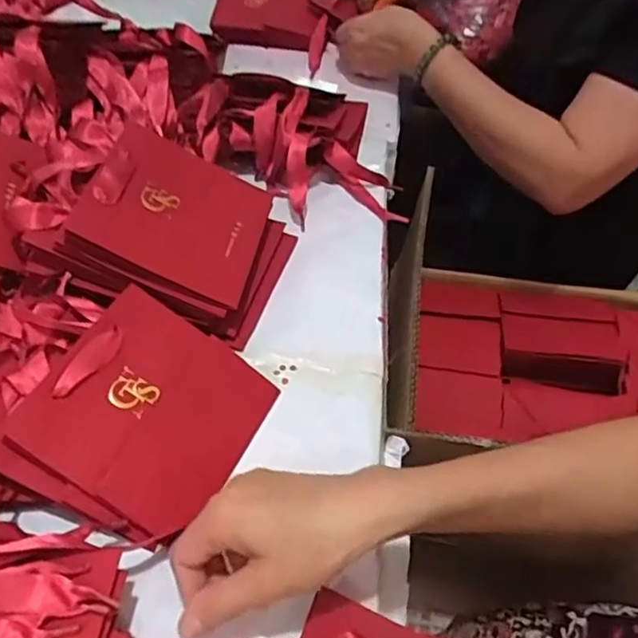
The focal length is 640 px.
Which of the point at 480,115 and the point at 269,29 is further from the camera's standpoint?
the point at 269,29

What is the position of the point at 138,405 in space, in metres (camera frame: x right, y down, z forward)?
(-0.126, 0.060, 0.445)

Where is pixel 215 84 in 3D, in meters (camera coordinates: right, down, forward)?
(-0.104, -0.237, 0.642)

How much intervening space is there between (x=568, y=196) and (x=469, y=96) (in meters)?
0.160

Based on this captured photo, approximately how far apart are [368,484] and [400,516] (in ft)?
0.096

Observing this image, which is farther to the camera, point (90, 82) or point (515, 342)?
point (515, 342)

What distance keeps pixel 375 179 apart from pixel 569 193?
24.1cm

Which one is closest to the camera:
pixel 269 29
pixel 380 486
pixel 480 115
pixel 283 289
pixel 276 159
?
pixel 380 486

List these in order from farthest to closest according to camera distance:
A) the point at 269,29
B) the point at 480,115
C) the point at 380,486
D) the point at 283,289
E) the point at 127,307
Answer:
1. the point at 269,29
2. the point at 480,115
3. the point at 283,289
4. the point at 127,307
5. the point at 380,486

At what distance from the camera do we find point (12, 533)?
1.267 ft

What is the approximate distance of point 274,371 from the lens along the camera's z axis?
511 mm

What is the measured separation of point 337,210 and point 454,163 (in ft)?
1.235

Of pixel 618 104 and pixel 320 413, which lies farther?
pixel 618 104

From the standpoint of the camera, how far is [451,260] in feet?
2.850

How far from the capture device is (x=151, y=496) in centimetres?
42.1

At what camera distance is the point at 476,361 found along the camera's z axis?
2.510 ft

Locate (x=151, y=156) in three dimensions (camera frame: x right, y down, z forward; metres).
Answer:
(-0.144, -0.139, 0.547)

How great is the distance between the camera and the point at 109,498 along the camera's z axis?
409 millimetres

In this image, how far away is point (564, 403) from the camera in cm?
73.6

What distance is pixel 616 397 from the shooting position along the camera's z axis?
0.737m

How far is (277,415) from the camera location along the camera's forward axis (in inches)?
19.47

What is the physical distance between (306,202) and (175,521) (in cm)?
33.7

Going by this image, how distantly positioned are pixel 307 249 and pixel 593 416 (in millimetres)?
389
